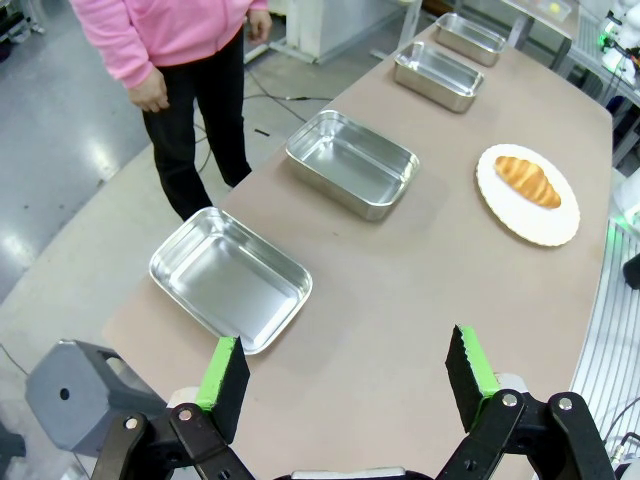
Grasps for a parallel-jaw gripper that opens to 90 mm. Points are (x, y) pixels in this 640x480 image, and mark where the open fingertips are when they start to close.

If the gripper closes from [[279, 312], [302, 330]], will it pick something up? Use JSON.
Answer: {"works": true}

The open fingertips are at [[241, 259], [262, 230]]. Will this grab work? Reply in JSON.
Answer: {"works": true}

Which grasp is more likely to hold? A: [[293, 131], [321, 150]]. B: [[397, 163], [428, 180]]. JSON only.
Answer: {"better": "A", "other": "finger_hits_object"}

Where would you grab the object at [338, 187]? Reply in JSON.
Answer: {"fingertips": [[387, 178], [419, 196]]}

